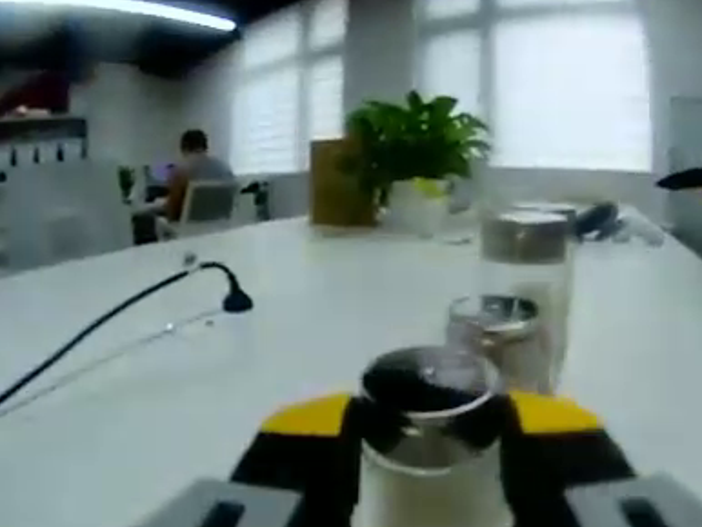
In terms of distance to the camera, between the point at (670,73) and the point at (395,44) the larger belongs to the point at (395,44).
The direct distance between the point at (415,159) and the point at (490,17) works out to two hundred nine centimetres.
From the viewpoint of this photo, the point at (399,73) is two hundred seventy centimetres away.
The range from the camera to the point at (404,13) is two hundred fifty-six centimetres.
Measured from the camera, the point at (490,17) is two hundred seventeen centimetres away.
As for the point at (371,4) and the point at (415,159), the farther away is the point at (371,4).
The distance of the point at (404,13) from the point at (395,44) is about twenty-eight centimetres.
